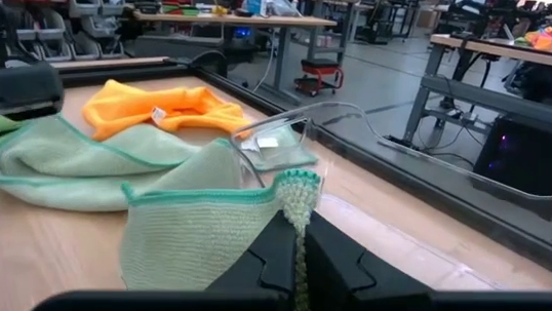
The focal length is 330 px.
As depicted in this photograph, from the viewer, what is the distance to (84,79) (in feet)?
1.98

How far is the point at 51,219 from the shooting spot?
29.1 centimetres

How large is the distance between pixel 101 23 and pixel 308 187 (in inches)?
94.19

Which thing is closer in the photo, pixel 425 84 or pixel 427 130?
pixel 425 84

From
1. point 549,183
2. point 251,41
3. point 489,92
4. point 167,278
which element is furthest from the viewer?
point 251,41

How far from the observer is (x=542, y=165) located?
80.63 inches

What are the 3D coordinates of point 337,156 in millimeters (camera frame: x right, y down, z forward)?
(86, 2, 477)

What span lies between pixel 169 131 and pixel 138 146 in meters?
0.06

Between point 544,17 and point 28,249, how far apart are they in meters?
3.50

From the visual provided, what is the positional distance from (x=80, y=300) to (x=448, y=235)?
378 mm

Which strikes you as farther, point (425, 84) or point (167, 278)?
point (425, 84)

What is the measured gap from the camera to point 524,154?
211.2 centimetres

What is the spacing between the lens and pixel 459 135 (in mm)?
2935

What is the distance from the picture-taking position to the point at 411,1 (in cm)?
507.6

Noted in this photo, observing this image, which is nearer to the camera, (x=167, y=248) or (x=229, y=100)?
(x=167, y=248)

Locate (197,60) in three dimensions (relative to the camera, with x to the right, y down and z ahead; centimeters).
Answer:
(-17.7, -21.3, 74.1)

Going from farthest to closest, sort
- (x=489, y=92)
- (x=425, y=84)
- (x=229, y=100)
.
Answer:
(x=425, y=84) > (x=489, y=92) > (x=229, y=100)

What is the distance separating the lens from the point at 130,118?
0.41 m

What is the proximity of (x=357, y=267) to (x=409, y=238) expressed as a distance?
298mm

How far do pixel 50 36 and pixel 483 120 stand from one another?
10.264 ft

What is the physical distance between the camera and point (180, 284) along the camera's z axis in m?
0.12

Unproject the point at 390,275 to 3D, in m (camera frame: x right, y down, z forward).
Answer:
(0.022, 0.023, 0.064)

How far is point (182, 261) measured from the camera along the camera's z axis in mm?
119
